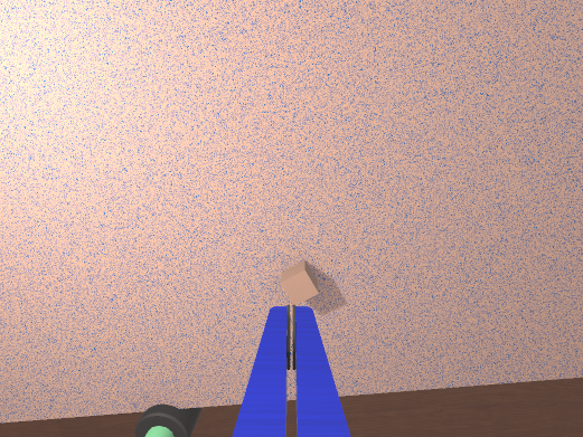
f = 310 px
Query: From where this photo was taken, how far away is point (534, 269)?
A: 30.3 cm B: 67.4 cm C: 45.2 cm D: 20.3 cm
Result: C
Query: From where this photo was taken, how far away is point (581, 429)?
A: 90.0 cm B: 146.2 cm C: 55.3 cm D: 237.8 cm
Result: B
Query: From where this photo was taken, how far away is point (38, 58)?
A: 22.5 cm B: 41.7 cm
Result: B
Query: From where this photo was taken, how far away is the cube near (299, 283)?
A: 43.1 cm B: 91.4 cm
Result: A
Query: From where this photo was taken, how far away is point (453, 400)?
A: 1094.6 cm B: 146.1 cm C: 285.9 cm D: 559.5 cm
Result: B
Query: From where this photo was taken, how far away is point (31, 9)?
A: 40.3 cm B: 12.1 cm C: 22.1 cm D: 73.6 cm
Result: A
